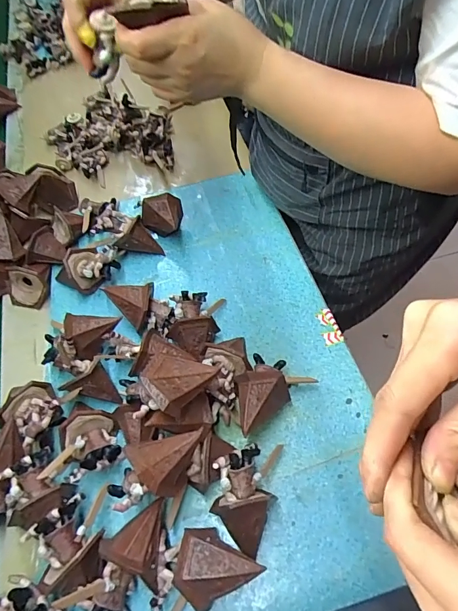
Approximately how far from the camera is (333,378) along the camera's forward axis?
1.606 ft

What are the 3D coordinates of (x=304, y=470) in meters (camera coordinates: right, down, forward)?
(0.083, 0.180, 0.436)

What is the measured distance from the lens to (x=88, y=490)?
43.4 cm

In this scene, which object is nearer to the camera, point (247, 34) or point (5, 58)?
point (247, 34)

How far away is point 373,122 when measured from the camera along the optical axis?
1.153 ft

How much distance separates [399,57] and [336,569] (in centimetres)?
48.2

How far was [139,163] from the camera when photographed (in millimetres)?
709

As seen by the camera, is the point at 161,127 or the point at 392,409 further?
the point at 161,127

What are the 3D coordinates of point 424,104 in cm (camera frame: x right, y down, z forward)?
(16.4, -16.8, 33.6)

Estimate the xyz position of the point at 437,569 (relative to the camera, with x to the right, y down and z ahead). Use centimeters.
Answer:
(7.4, 9.4, 14.2)

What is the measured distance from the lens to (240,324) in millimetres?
536

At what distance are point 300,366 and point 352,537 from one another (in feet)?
0.616

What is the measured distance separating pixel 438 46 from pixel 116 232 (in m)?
0.439

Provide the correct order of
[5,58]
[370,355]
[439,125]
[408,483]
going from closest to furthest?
[408,483], [439,125], [5,58], [370,355]

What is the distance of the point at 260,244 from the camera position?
604 mm

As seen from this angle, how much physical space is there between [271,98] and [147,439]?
35.8 centimetres

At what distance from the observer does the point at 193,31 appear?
1.060 feet

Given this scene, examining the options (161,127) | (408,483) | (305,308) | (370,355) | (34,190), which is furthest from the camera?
(370,355)

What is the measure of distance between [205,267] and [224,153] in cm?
30.6

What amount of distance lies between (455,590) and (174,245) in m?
0.535

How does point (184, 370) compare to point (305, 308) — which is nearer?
point (184, 370)

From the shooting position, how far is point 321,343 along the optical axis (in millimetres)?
515

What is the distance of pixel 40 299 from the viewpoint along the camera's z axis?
56.4 cm
